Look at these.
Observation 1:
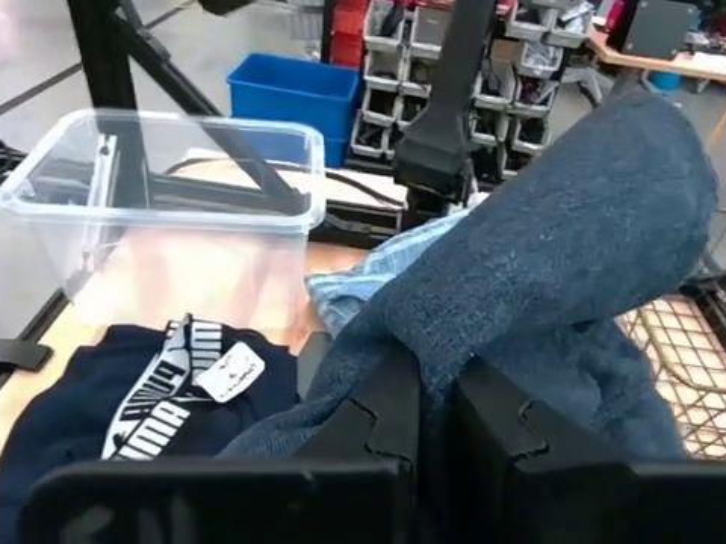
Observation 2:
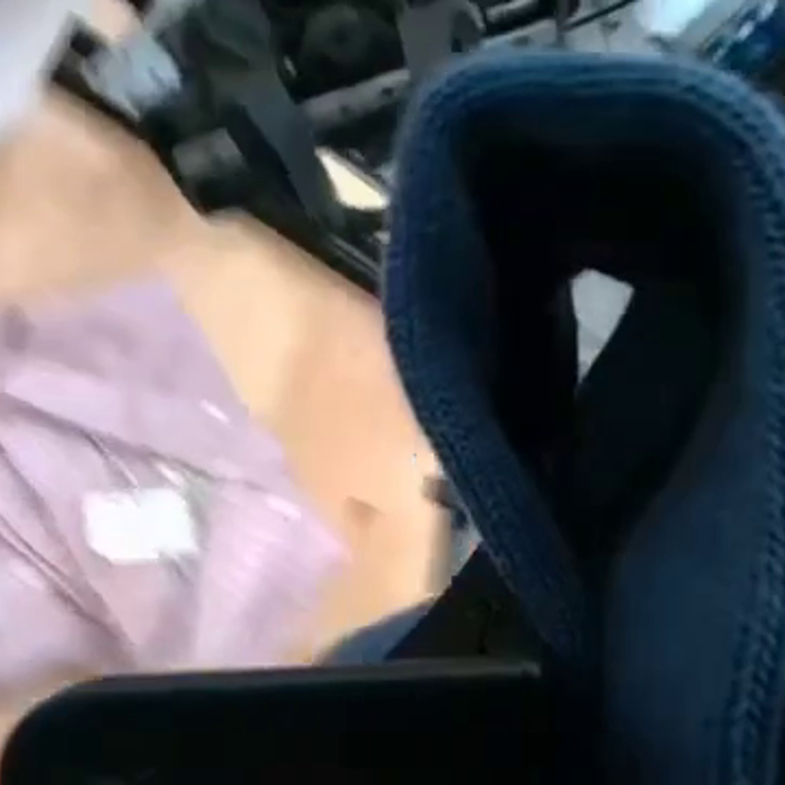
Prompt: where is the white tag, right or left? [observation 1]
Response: Left.

